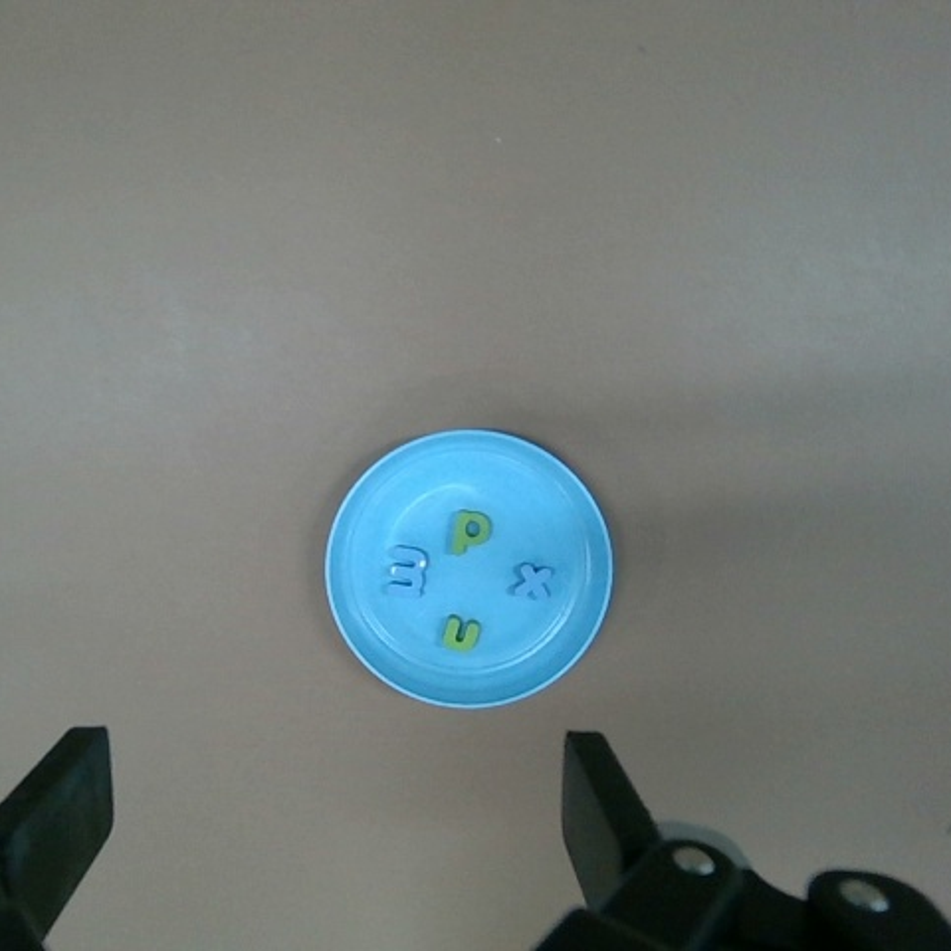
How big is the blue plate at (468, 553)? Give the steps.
True span ≈ 20.0 cm
Edge pixels: (325, 568), (611, 568)
Apparent span = 611 - 325 = 286 px
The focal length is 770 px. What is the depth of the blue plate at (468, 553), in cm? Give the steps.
Distance = focal length · true span / apparent span = 770 · 20.0 / 286 = 53.8 cm
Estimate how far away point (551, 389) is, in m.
0.544
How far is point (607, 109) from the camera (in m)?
0.518
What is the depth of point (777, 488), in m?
0.545
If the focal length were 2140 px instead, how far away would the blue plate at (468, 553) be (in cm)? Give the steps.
Distance = focal length · true span / apparent span = 2140 · 20.0 / 286 = 149.7 cm
